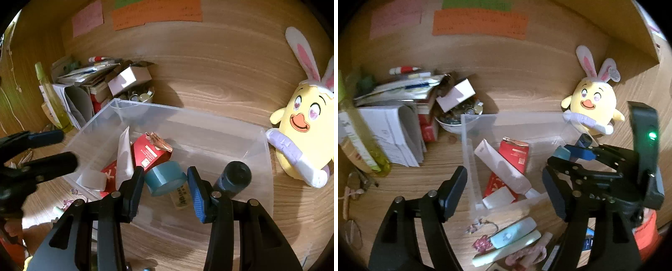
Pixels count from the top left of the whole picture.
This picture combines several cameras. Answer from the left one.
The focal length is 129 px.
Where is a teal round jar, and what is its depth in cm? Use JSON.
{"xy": [165, 179], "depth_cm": 10.2}
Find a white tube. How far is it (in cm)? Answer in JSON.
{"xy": [125, 154], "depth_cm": 19.4}
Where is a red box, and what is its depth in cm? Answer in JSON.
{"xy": [150, 154], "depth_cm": 18.8}
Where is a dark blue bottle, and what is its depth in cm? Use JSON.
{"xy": [233, 179], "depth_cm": 8.5}
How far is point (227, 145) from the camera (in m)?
0.196
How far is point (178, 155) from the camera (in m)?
0.219
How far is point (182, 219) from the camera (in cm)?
14.5
